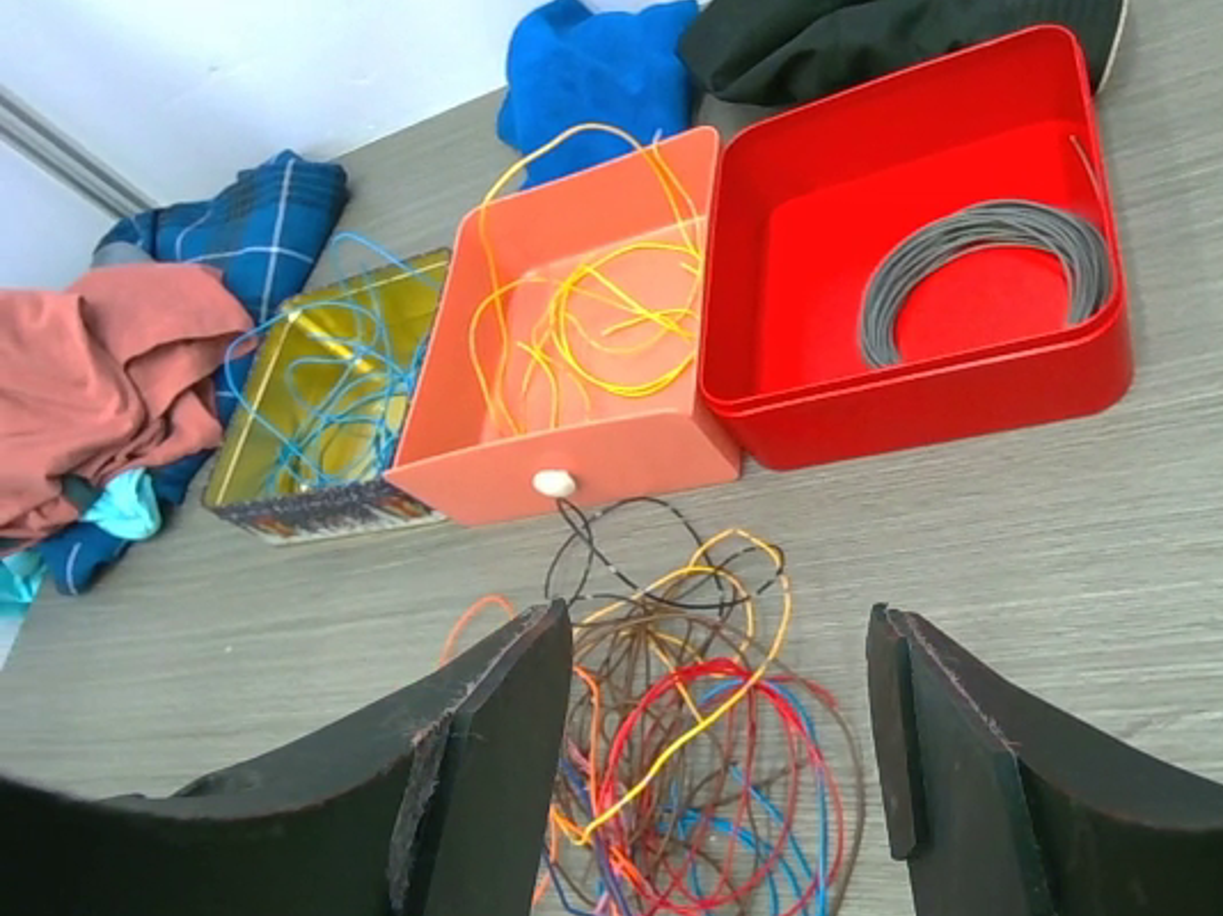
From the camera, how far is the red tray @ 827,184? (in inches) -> approximately 20.1 in
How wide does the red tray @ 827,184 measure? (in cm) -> approximately 19.5 cm
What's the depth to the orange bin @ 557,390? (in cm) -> approximately 54.3 cm
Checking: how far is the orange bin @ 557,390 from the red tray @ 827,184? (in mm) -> approximately 199 mm
